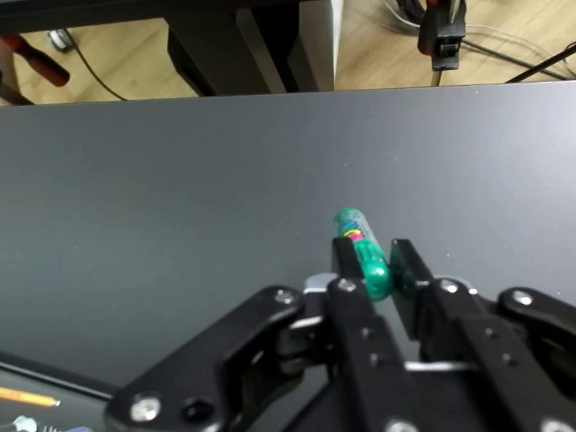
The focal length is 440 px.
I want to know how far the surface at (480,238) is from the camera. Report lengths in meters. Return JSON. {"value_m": 0.293}
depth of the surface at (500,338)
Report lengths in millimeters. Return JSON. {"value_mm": 95}
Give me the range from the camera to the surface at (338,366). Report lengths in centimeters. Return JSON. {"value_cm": 10.7}
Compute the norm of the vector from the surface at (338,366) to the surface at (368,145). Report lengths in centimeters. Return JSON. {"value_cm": 24.3}
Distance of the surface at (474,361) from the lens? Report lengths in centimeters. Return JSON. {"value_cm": 9.0}
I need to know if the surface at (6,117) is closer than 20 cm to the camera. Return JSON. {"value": false}
